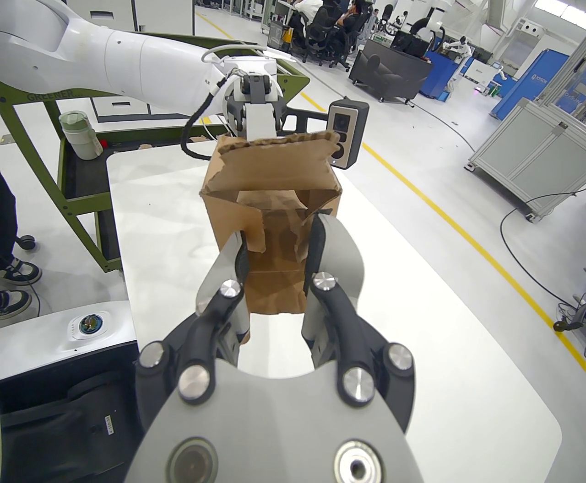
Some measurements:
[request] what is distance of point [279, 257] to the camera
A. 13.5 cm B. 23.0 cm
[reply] A
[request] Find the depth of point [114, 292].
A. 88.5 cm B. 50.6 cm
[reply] A
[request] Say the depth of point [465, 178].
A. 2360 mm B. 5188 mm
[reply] A
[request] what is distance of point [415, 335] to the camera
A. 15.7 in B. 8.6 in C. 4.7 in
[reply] A
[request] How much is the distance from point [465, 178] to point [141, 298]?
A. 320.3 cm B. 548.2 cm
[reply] A
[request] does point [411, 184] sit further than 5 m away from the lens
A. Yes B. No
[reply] B
